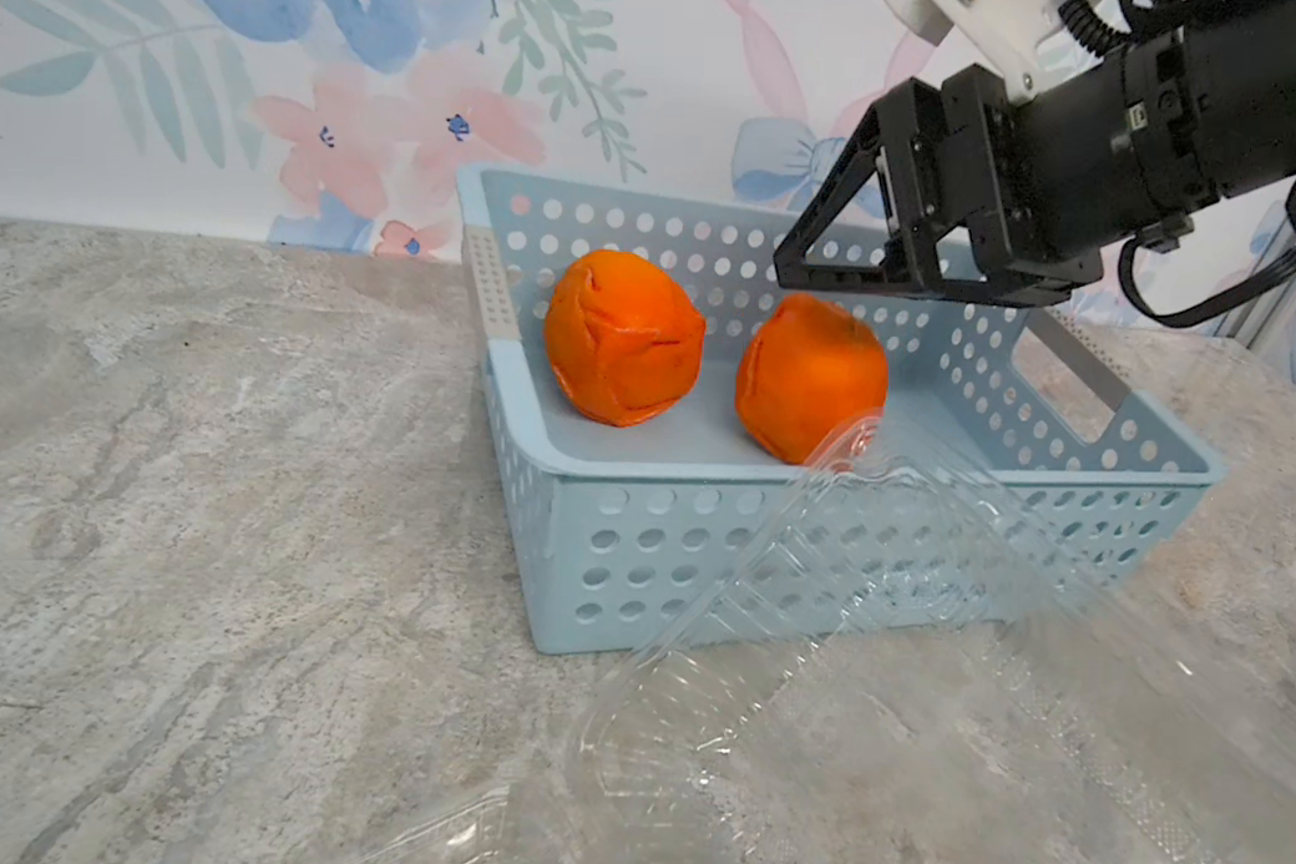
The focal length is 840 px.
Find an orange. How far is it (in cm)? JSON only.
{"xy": [622, 327], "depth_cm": 36.4}
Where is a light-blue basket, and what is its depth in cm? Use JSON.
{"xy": [638, 509], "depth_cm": 25.6}
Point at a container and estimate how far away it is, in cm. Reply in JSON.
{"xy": [912, 814], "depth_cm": 28.8}
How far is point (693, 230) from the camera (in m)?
0.42
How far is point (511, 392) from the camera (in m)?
0.25
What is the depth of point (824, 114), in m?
0.55
